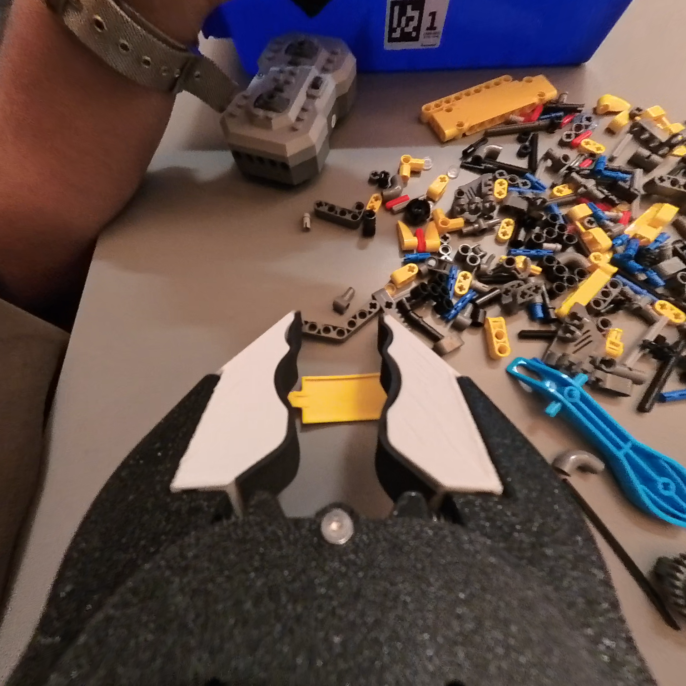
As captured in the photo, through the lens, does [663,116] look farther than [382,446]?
Yes

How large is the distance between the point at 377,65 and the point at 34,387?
31.1cm

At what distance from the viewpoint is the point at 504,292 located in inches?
6.53

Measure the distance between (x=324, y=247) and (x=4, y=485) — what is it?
0.198 meters

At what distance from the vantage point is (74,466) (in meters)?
0.150

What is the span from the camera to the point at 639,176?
184 millimetres

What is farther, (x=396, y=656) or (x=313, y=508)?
(x=313, y=508)

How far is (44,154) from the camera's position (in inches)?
5.86

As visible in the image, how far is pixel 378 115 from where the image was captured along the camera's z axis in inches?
8.47

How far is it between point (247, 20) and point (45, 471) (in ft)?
0.997

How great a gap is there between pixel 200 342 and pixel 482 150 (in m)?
0.219

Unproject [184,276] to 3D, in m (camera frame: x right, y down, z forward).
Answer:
(-0.100, -0.042, 0.182)

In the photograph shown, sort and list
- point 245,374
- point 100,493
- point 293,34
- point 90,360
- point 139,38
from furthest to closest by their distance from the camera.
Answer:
point 293,34, point 90,360, point 139,38, point 245,374, point 100,493

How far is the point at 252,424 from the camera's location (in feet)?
0.250

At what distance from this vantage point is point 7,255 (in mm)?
177

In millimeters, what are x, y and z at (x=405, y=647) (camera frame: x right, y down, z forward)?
(9, 41, 39)

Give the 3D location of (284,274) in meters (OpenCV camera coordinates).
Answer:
(-0.037, -0.043, 0.179)

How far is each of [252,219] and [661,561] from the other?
0.275m

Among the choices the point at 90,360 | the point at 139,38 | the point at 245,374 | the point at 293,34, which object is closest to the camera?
the point at 245,374

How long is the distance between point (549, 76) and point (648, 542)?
307 mm

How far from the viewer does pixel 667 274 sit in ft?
0.529

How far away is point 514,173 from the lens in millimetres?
193
